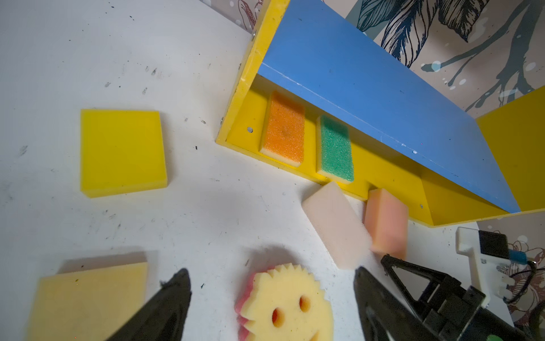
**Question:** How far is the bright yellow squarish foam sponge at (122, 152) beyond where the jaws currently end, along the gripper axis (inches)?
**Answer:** 4.9 inches

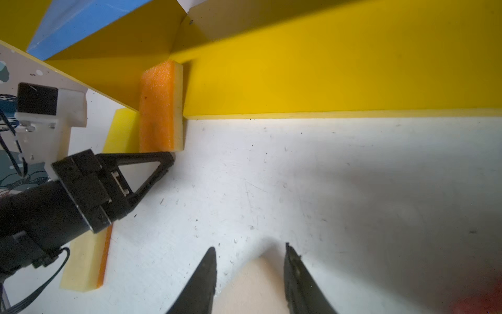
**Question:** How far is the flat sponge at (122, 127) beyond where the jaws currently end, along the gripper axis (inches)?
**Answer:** 8.4 inches

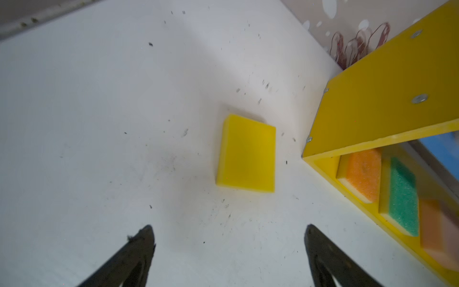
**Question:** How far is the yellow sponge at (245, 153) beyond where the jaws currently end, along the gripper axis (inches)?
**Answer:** 4.4 inches

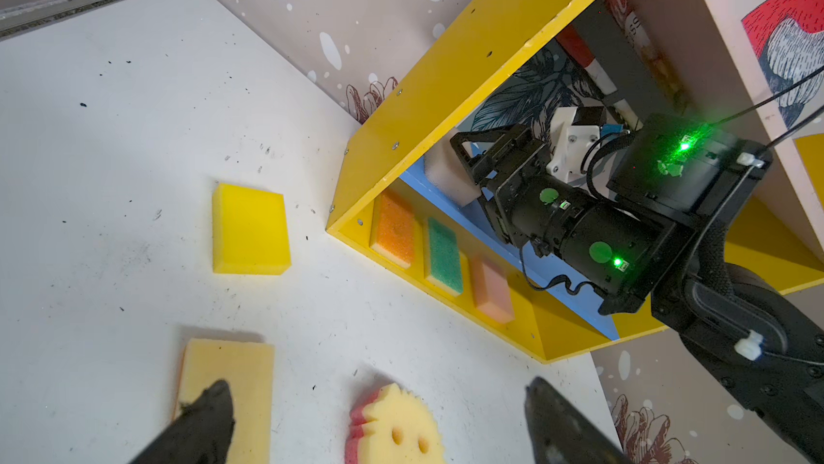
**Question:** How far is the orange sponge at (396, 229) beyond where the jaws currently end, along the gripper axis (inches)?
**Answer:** 14.1 inches

